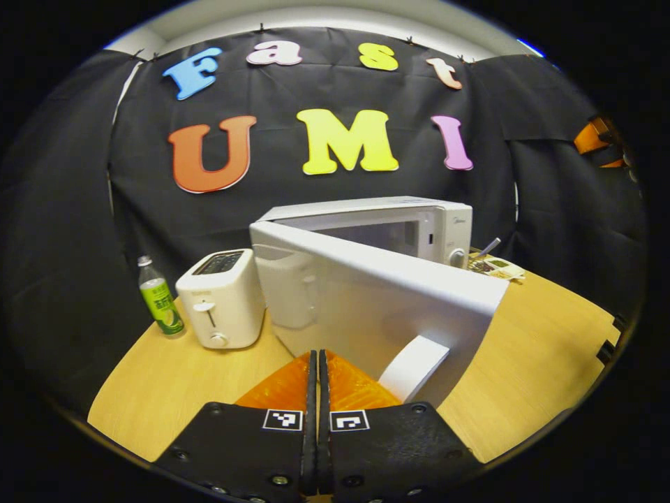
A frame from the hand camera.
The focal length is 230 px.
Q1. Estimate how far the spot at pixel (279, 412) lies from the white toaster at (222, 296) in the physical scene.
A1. 29.4 centimetres

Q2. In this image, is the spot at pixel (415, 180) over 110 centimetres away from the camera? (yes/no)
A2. No

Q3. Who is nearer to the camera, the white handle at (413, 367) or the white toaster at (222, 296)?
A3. The white handle

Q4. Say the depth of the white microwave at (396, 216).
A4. 37.2 centimetres

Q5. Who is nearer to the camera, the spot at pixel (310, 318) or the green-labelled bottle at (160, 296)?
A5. The spot at pixel (310, 318)

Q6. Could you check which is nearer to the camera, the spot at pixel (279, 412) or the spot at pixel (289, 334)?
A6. The spot at pixel (279, 412)

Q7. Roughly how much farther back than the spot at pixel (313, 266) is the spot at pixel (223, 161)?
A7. 40.0 centimetres

